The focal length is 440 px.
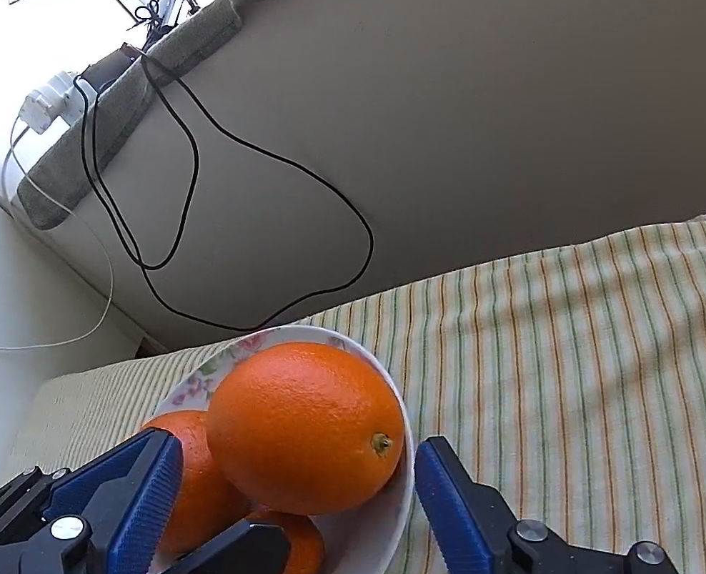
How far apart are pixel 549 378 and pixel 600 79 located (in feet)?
0.932

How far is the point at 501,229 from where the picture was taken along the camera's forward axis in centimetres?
43.9

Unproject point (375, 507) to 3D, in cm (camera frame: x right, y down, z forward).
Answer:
(1.0, 8.2, 15.1)

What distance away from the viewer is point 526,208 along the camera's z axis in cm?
41.3

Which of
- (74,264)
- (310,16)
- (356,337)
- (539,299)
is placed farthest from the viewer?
(74,264)

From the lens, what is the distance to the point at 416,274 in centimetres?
49.8

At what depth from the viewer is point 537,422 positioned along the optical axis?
0.541 feet

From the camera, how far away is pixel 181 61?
0.331 m

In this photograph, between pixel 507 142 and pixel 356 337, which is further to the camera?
pixel 507 142

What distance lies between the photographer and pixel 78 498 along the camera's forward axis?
0.121 metres

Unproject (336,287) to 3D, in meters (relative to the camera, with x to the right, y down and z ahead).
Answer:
(-0.019, 0.001, 0.526)

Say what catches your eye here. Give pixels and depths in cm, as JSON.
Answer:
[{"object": "bowl", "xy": [350, 565], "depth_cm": 13.9}, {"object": "striped cloth", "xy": [614, 379], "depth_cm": 15.5}]

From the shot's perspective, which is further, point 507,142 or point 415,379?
point 507,142

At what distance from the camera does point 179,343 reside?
2.161 ft

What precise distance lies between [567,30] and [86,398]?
551mm

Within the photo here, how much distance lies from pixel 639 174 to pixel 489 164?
0.521ft

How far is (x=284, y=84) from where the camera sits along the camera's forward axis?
0.350 meters

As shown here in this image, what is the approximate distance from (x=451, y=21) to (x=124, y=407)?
40.8 centimetres
